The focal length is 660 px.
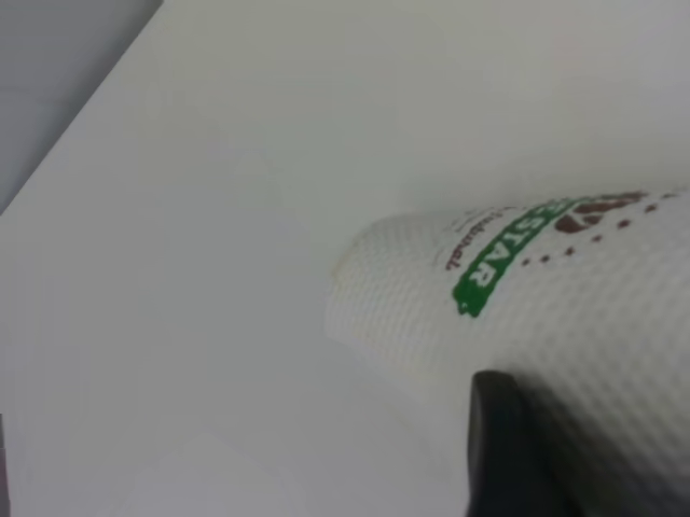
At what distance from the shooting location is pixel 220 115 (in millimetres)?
332

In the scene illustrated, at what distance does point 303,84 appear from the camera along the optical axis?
29.0cm

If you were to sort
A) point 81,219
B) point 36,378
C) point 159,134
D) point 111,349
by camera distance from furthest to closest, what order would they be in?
1. point 36,378
2. point 81,219
3. point 111,349
4. point 159,134

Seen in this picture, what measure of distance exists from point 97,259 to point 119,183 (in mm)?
53

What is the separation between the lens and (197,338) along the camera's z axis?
0.342 m

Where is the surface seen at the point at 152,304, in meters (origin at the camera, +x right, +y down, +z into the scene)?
(-0.113, 0.022, 0.374)

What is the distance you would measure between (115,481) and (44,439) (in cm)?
10.5

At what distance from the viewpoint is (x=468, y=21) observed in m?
0.230

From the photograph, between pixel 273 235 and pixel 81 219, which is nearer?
pixel 273 235

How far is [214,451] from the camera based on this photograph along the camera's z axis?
32.9 cm

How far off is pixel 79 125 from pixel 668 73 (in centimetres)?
38.1

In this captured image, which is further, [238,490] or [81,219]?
[81,219]

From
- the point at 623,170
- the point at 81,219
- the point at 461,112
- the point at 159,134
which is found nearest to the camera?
the point at 623,170

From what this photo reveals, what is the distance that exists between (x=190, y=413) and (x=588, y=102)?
0.811 ft

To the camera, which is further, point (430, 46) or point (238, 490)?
point (238, 490)

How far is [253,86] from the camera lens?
0.314 meters

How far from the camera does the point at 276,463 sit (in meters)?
0.296

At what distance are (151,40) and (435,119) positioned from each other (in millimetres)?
219

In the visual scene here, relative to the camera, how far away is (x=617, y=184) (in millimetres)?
192

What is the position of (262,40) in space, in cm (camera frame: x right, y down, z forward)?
(-4.2, -10.6, 31.0)

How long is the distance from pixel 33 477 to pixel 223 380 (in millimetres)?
247

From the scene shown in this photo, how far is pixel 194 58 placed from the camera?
35.0 cm

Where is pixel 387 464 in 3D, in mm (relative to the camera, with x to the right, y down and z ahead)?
(13, 75, 251)
